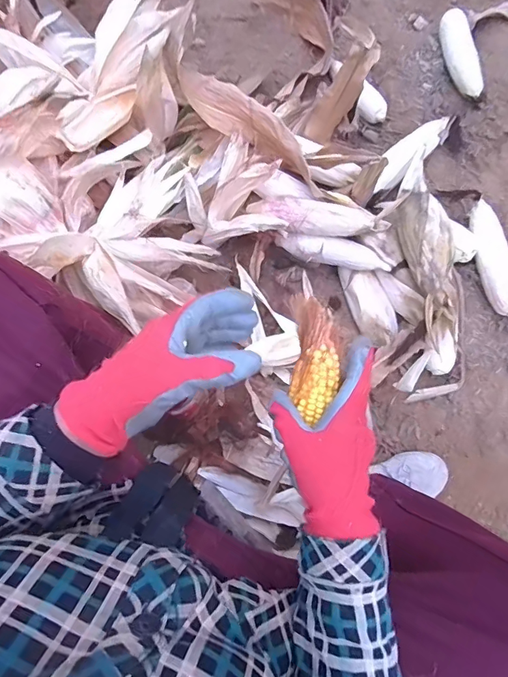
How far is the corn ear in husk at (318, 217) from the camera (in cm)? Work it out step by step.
Edge pixels: (246, 208), (373, 226)
Physical size ~ 22.4 cm
Size in pixels = sqrt((373 - 246)**2 + (226 - 208)**2) = 128 px
Focal length ~ 420 px
Distance = focal length * physical size / size in pixels = 420 * 22.4 / 128 = 73.5 cm
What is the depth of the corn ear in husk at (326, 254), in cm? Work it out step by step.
Edge pixels: (276, 245), (386, 263)
Physical size ~ 20.0 cm
Size in pixels = sqrt((386 - 276)**2 + (263 - 245)**2) = 111 px
Distance = focal length * physical size / size in pixels = 420 * 20.0 / 111 = 75.7 cm
